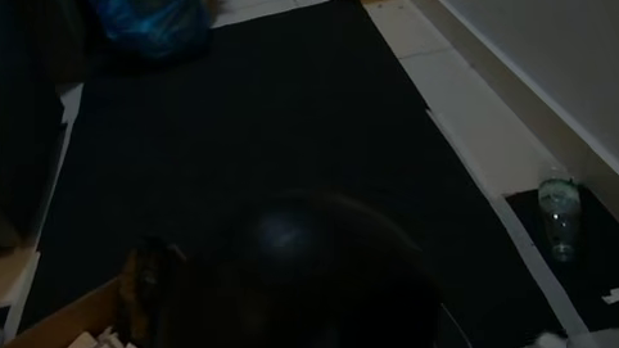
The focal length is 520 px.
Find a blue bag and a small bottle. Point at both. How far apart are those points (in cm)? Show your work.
Blue bag: pixel (174, 28), depth ~ 151.2 cm
Small bottle: pixel (559, 195), depth ~ 88.3 cm
Difference in the image plane ~ 86.5 cm
Depth difference = 151.2 - 88.3 = 62.9 cm
Distance = sqrt(difference in the image plane**2 + depth difference**2) = sqrt(86.5**2 + 62.9**2) = 107.0 cm
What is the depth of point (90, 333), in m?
0.777
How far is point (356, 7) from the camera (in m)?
1.628
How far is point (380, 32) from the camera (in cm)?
148.5
